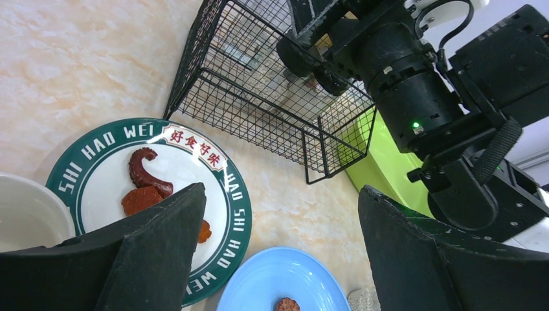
- Identify whichever of point 531,96 and point 320,131 lies farther from the camera.
- Point 320,131
- If I'm looking through this camera, how far away is point 72,214?
- 23.7 cm
- what is distance of point 276,15 to the camera
- 58.5 cm
- Range to point 162,133?
- 32.4 cm
- Is point 282,194 less than 80 cm from the camera?
- Yes
